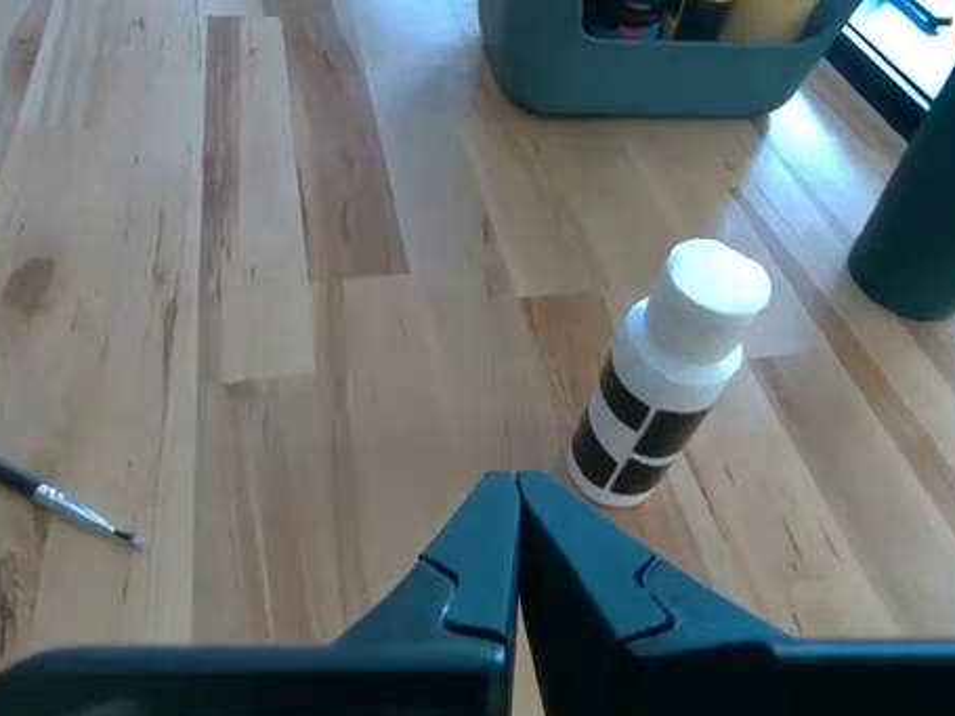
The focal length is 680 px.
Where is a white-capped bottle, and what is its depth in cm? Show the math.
Location: (672, 364)
Edges: (616, 342), (712, 406)
Size in pixels = sqrt((712 - 616)^2 + (406 - 342)^2) = 115 px
Real size ≈ 3.2 cm
Depth = focal length * real size / size in pixels = 680 * 3.2 / 115 = 18.9 cm
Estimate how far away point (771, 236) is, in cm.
34.3
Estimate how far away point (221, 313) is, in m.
0.273
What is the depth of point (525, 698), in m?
0.199
